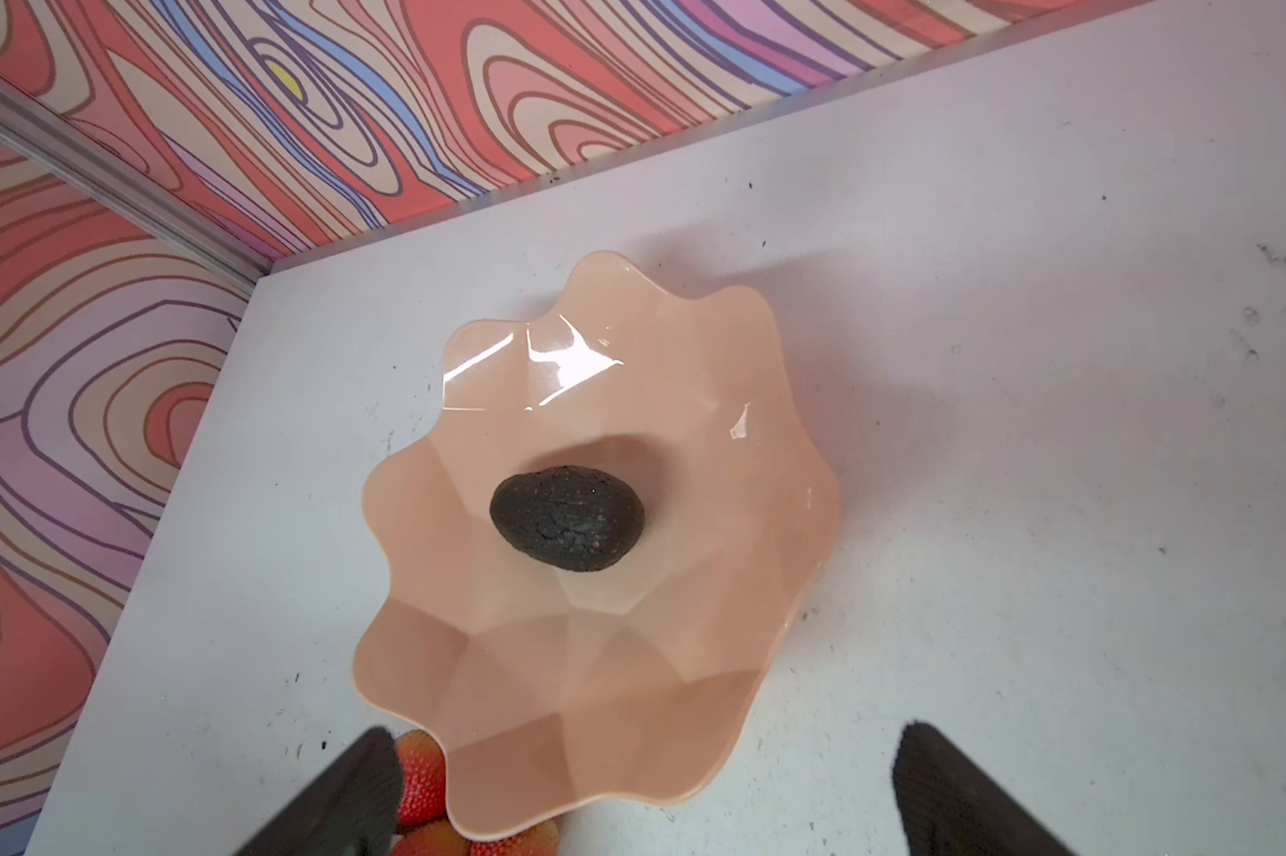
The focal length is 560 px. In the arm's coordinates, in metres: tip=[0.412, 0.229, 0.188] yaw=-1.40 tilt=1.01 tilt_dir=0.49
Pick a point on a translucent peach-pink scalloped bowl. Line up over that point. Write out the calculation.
Translucent peach-pink scalloped bowl: pixel (607, 692)
Spot straight below the gripper: (827, 741)
Gap right in the picture: about -0.094 m
Gap up in the picture: about 0.020 m
Picture right, in the arm's axes = (cos(yaw), sin(yaw)) = (cos(-1.40), sin(-1.40)) = (0.170, -0.985)
Picture up, in the arm's axes = (-sin(yaw), cos(yaw)) = (0.985, 0.170)
Move = gap right * picture right + gap up * picture up = -0.094 * (0.170, -0.985) + 0.020 * (0.985, 0.170) = (0.004, 0.096) m
Target = tip + move = (0.412, 0.229) + (0.004, 0.096) = (0.416, 0.325) m
Distance to move = sqrt(0.004^2 + 0.096^2) = 0.096 m
Lined up already (within 0.02 m)? 0.096 >= 0.02, so no
